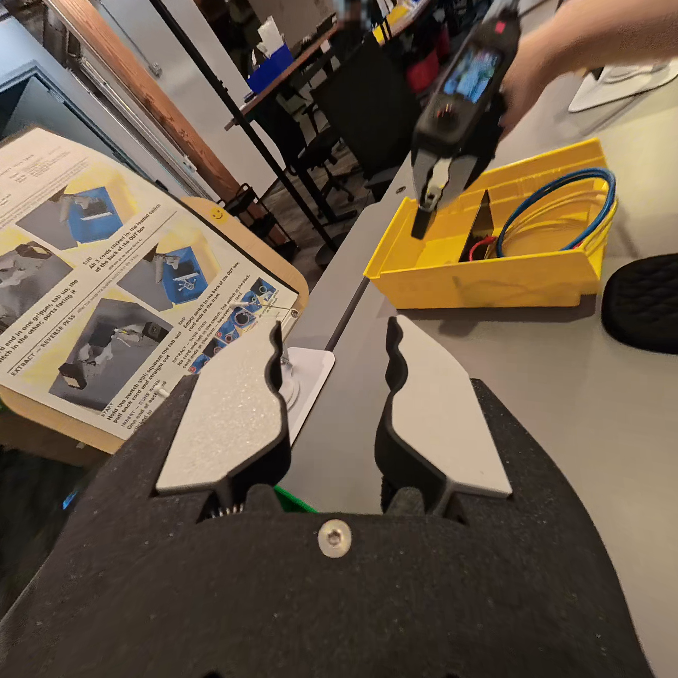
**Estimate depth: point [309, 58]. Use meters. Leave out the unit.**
2.157

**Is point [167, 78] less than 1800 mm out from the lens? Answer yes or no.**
No

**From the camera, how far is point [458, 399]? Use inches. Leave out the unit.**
3.3

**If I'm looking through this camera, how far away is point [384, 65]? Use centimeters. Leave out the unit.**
129.8

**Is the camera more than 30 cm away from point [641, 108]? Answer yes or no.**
Yes

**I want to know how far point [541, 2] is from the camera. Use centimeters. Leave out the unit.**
117.7

